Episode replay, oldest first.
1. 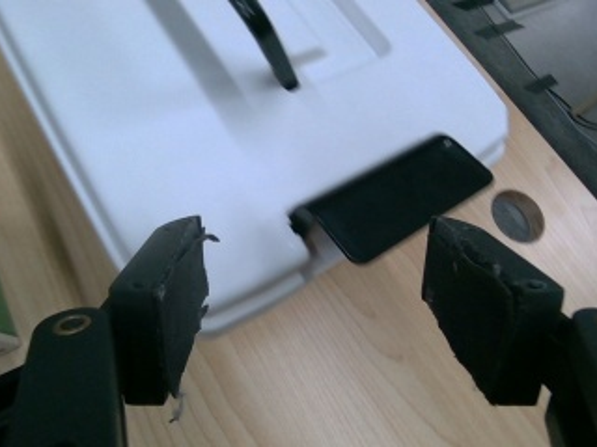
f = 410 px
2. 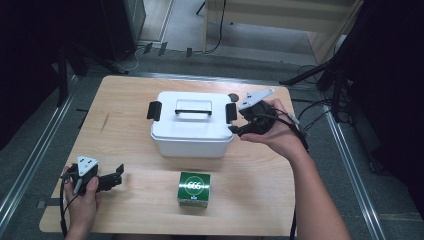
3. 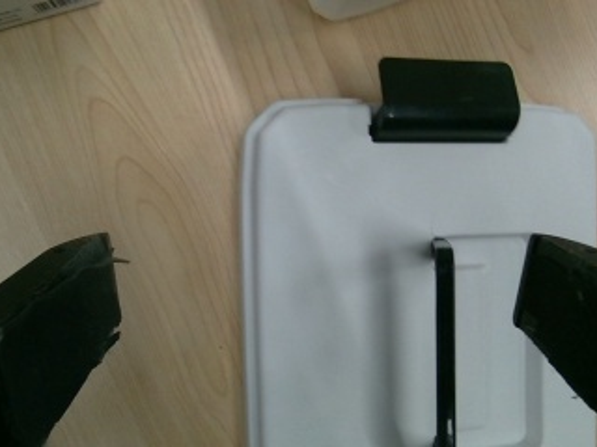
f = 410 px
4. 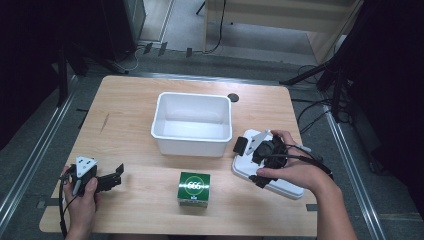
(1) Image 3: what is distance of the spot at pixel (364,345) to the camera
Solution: The camera is 0.186m from the spot at pixel (364,345).
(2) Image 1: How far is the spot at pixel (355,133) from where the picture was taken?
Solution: Close to 0.160m.
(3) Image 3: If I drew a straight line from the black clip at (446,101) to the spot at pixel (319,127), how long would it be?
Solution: The distance is about 0.056m.
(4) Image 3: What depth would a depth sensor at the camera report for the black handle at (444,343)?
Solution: Its depth is about 0.184m.
